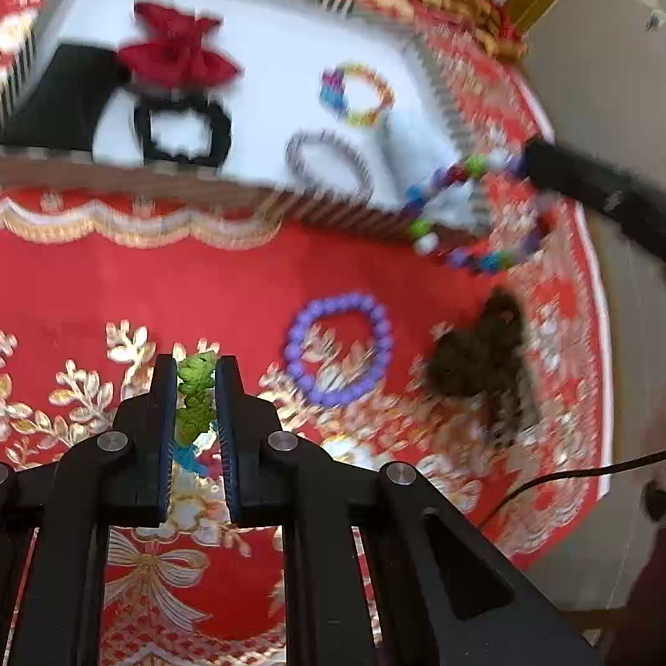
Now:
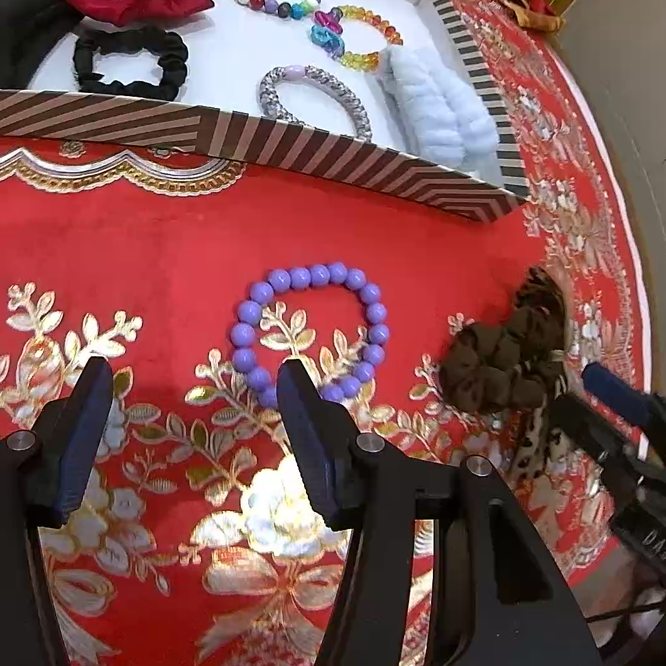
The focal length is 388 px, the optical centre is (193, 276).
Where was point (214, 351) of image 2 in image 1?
[272, 365]
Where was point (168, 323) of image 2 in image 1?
[235, 347]
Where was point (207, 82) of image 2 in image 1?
[246, 146]
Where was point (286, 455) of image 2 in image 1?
[326, 437]
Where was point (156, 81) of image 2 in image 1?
[206, 146]
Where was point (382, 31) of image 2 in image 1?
[377, 88]
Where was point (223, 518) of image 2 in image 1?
hidden
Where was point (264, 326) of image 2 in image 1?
[305, 344]
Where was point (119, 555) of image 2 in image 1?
[212, 531]
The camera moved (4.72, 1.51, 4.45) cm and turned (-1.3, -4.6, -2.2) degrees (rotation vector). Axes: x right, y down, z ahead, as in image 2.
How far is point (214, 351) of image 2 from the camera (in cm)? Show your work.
Same point in image 1: (272, 365)
Lens distortion: small
With the camera's turn undone = (272, 365) rotated by (1.3, 4.6, 2.2) degrees = (301, 361)
Disparity in x = 301 − 214 = 87 px
Pixels from centre = 301 − 193 = 108 px
Depth = (focal length × move right − pixels from centre × move ahead) / disparity = (388 × 4.72 − 108 × 4.45) / 87 = (1831.36 − 480.6) / 87 = 1350.76 / 87 = 15.5 cm
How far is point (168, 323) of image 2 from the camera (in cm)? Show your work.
Same point in image 1: (235, 347)
Lens distortion: small
With the camera's turn undone = (235, 347) rotated by (1.3, 4.6, 2.2) degrees = (264, 341)
Disparity in x = 264 − 168 = 96 px
Pixels from centre = 264 − 193 = 71 px
Depth = (focal length × move right − pixels from centre × move ahead) / disparity = (388 × 4.72 − 71 × 4.45) / 96 = (1831.36 − 315.95) / 96 = 1515.41 / 96 = 15.8 cm
